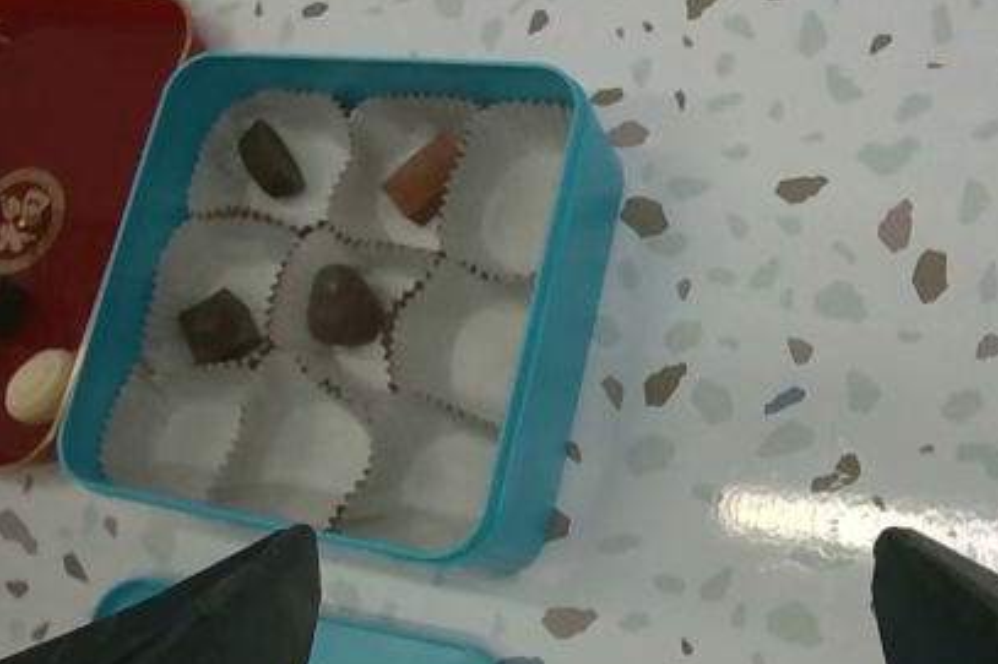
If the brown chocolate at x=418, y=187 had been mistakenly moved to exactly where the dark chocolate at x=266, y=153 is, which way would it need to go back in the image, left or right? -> right
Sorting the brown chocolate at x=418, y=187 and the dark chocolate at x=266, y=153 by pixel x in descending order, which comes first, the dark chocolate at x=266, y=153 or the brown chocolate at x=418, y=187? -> the brown chocolate
